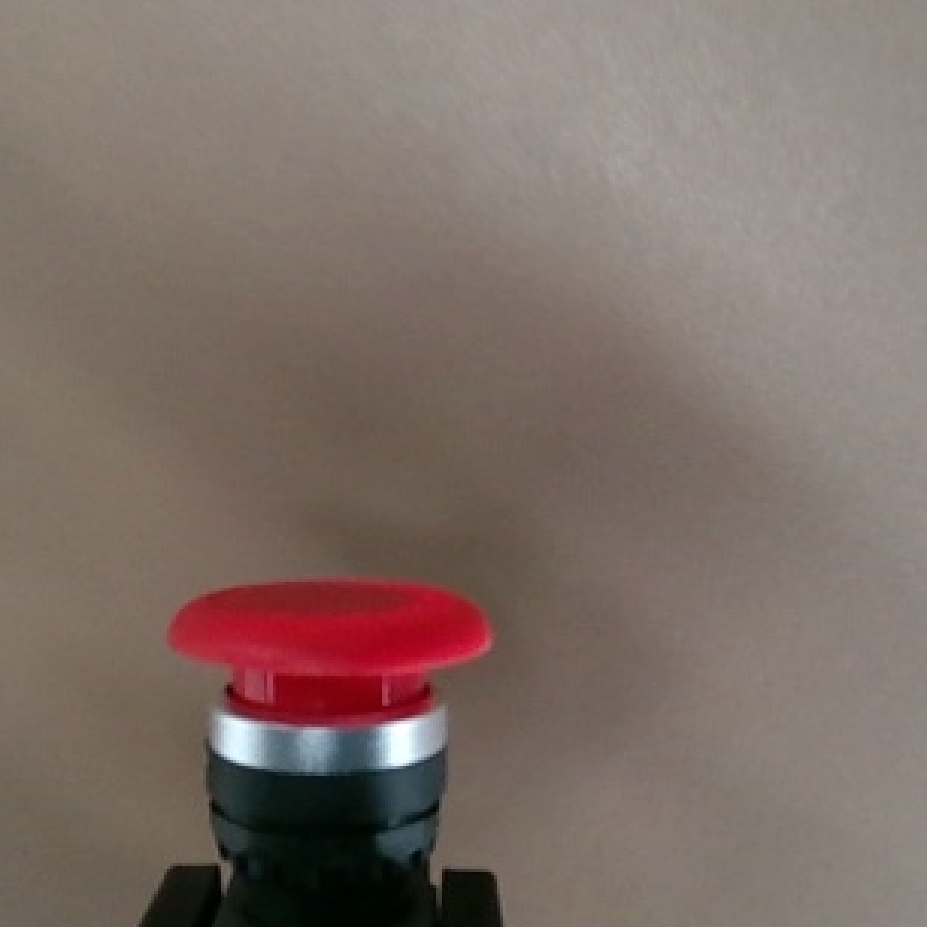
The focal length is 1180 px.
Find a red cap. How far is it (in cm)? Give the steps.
Pixel: (334, 649)
Opposite edges: (180, 651), (483, 651)
Apparent size = 483 - 180 = 303 px
Actual size: about 3.6 cm
Depth = focal length * actual size / apparent size = 1180 * 3.6 / 303 = 14.0 cm
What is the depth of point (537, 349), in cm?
22.4
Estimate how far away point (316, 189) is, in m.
0.221
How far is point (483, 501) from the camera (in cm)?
23.2
